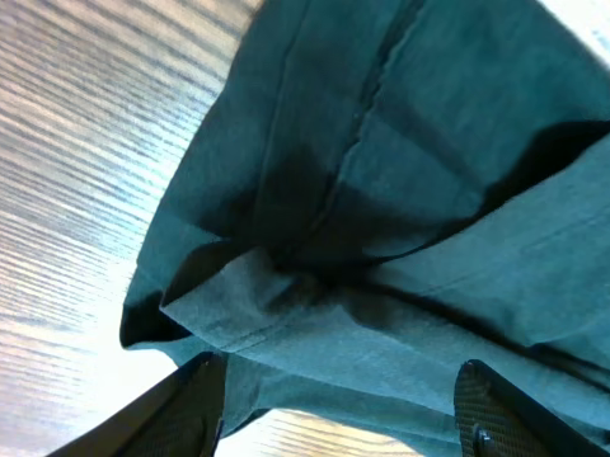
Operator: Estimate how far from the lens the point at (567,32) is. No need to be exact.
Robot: It's about 10 cm away.
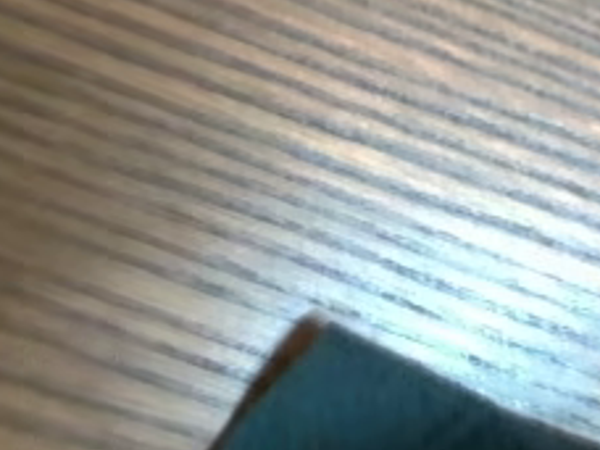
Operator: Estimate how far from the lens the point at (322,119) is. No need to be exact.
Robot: It's about 12 cm away.
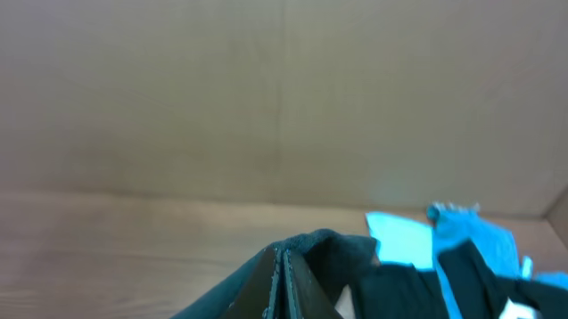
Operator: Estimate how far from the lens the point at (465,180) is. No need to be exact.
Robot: It's about 67 cm away.
